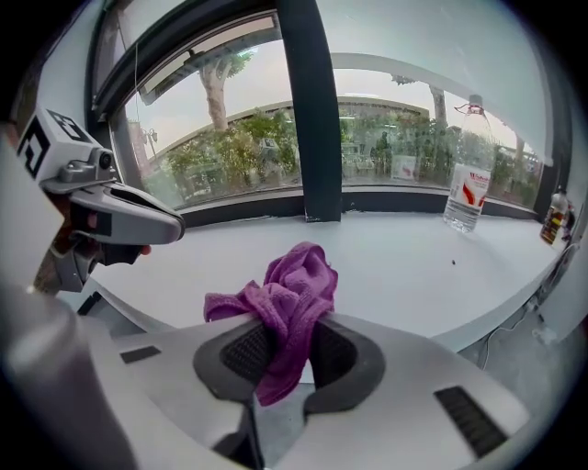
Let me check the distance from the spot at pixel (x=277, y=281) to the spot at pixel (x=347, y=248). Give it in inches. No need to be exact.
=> ~6 inches
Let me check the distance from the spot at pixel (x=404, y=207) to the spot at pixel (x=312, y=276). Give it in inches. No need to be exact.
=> ~14 inches
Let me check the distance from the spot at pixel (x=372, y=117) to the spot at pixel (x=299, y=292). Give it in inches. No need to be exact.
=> ~18 inches
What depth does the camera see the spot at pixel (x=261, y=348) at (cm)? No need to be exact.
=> ~8 centimeters
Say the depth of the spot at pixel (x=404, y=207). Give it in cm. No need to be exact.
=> ~31 centimeters
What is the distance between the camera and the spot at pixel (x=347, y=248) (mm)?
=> ~228 millimeters
